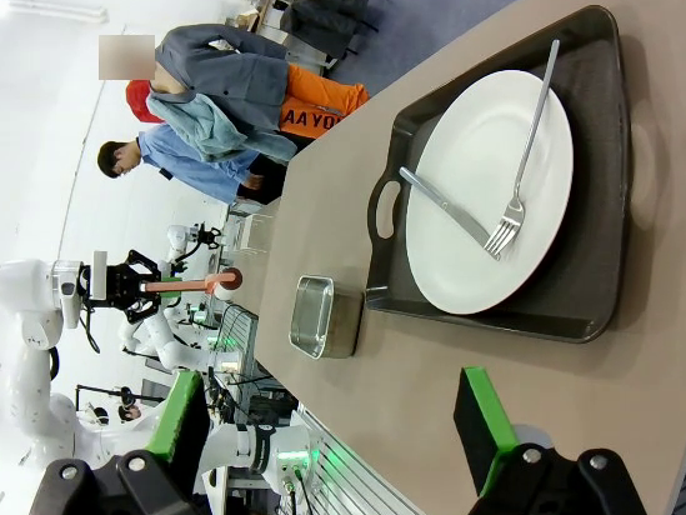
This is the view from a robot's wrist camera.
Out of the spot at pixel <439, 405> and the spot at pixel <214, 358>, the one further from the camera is the spot at pixel <214, 358>.
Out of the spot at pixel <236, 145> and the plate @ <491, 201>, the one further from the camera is the spot at pixel <236, 145>.
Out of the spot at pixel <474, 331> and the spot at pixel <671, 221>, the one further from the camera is the spot at pixel <474, 331>.
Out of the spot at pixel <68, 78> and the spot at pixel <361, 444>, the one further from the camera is the spot at pixel <68, 78>.
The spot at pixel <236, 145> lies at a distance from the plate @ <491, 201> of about 170.8 centimetres.
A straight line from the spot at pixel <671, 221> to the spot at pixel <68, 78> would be 502.5 centimetres long.
